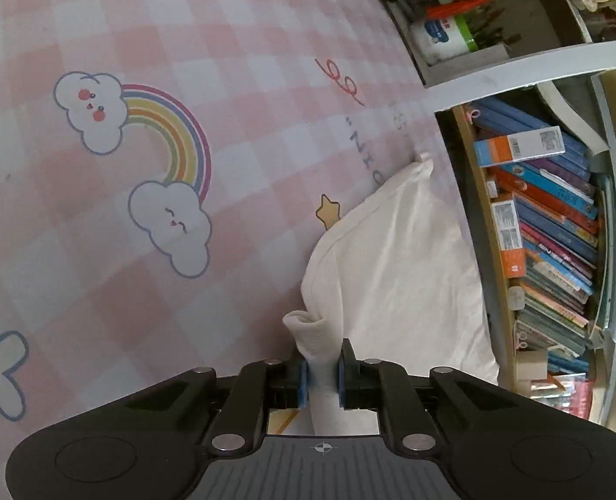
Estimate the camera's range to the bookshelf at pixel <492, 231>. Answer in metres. 0.472 metres.
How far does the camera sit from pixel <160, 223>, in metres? 0.111 metres.
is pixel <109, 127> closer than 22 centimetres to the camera Yes.
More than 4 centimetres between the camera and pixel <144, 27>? Yes.
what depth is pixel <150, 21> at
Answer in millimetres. 110 millimetres.
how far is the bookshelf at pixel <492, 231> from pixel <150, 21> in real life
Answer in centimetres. 52.6 centimetres.
